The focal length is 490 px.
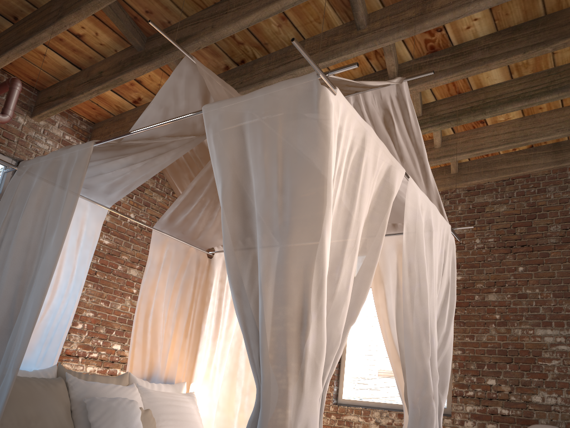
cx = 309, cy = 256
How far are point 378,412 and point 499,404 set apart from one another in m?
1.20

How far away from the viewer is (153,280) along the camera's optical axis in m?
3.96

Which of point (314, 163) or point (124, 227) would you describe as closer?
point (314, 163)

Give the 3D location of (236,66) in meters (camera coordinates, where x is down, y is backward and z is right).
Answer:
(-1.58, -4.08, -0.61)

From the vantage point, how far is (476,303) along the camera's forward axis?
4856 mm

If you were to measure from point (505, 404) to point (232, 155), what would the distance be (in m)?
3.62

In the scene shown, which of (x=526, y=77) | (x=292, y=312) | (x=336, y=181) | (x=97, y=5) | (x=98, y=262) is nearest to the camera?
(x=292, y=312)

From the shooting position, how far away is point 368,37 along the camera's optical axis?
3408 millimetres

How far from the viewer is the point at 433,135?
466cm

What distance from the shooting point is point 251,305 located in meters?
1.91

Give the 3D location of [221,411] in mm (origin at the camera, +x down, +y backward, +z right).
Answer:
(1223, -3891, -694)

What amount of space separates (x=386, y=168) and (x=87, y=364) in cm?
378

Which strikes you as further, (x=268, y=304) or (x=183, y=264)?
(x=183, y=264)

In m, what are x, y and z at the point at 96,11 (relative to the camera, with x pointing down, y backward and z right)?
(-1.62, -3.25, -1.42)

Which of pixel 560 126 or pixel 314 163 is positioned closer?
pixel 314 163

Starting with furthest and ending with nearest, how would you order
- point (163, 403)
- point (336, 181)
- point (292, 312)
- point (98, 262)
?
1. point (98, 262)
2. point (163, 403)
3. point (336, 181)
4. point (292, 312)

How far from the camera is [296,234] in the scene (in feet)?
5.86

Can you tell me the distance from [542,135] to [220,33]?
9.51ft

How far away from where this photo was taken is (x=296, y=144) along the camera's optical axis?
191cm

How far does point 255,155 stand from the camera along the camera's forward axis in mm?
2015

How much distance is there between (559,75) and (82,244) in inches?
149

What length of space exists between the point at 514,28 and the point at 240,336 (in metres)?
3.09

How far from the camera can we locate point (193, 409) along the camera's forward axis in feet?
12.6
